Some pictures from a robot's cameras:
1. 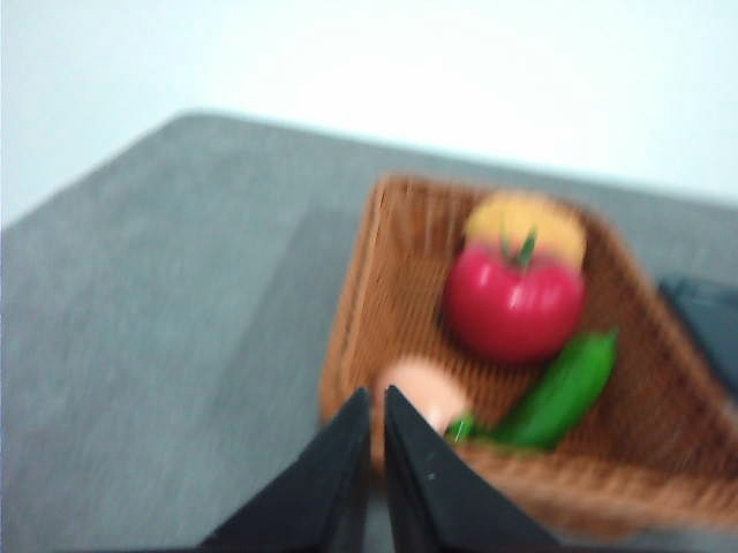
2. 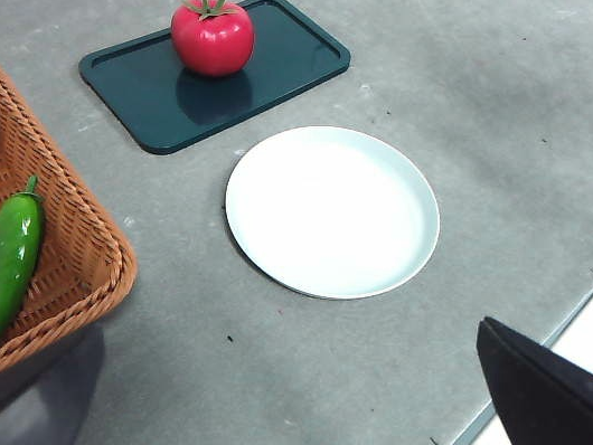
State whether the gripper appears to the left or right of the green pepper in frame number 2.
right

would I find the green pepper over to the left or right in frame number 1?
right

